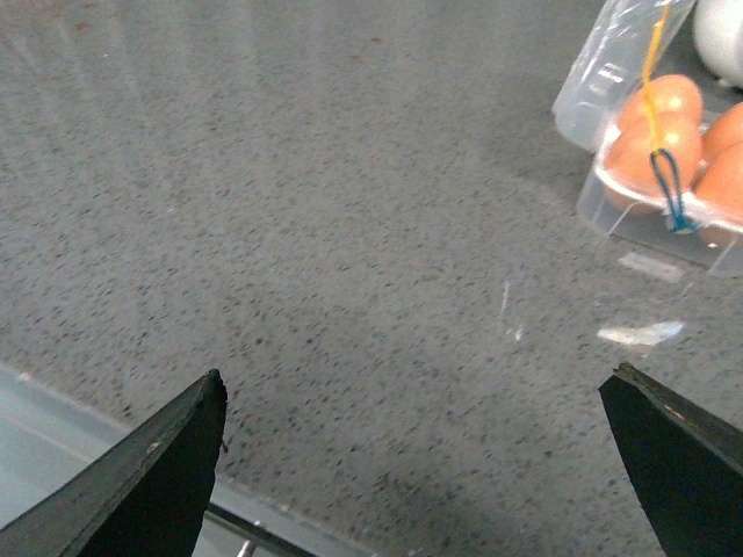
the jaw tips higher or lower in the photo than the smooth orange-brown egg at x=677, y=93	lower
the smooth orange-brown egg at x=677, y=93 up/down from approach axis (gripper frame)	3.5 centimeters up
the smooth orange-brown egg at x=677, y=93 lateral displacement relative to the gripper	15.7 centimeters right
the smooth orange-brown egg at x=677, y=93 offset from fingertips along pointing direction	19.0 centimeters
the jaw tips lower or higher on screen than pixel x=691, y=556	higher
